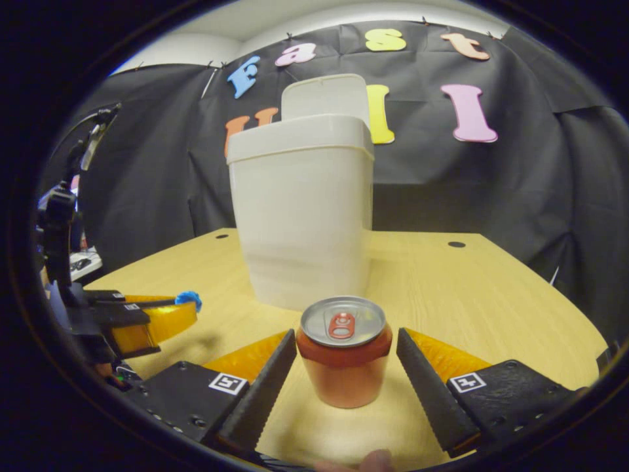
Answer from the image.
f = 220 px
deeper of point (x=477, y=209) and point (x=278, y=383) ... point (x=477, y=209)
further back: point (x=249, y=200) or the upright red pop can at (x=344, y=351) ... point (x=249, y=200)
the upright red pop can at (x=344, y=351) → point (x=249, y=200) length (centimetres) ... 23.4
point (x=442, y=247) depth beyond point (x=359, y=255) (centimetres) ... 21.9
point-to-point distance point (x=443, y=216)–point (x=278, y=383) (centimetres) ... 72.0
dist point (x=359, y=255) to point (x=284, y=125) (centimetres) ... 21.5
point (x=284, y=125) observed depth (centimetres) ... 21.9
